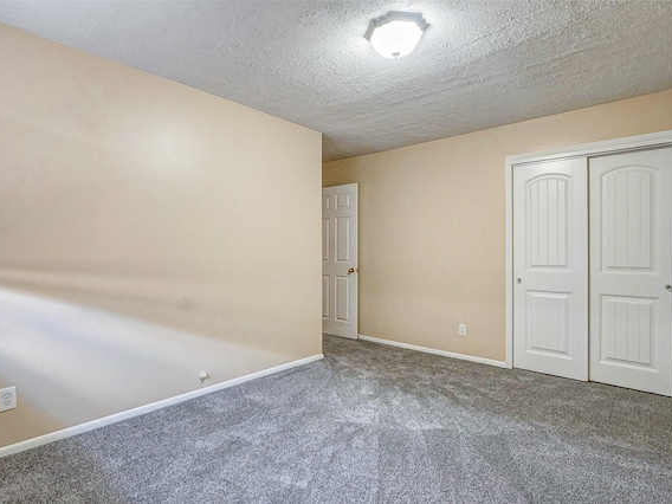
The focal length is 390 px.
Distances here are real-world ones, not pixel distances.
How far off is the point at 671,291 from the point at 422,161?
247 centimetres

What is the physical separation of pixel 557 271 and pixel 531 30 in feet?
7.08

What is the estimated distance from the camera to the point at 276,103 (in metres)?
3.19

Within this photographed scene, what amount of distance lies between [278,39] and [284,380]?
2571 mm

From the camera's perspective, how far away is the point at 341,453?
2128 millimetres

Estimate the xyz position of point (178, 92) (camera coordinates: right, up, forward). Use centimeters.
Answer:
(-116, 117, 282)

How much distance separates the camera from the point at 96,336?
7.90 feet

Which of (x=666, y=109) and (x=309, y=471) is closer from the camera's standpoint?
(x=309, y=471)

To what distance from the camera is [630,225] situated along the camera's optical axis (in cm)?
316

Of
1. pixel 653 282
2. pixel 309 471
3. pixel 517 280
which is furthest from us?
pixel 517 280

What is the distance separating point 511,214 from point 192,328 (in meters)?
3.05

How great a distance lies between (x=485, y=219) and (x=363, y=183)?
1607 millimetres

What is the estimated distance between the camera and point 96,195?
2.42 meters

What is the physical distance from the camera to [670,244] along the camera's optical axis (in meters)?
2.99

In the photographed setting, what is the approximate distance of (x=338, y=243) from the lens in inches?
199

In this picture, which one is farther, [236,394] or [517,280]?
[517,280]

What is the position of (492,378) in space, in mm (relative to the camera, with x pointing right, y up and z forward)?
(1389, -1118, 3455)

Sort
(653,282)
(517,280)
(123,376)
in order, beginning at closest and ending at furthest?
1. (123,376)
2. (653,282)
3. (517,280)

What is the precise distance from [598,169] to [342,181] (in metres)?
2.81

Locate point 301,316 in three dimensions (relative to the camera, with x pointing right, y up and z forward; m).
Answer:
(-0.35, -0.64, 3.80)

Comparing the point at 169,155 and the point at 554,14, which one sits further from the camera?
the point at 169,155

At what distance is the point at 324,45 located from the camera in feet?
7.44

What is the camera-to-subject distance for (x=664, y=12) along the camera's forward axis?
198cm
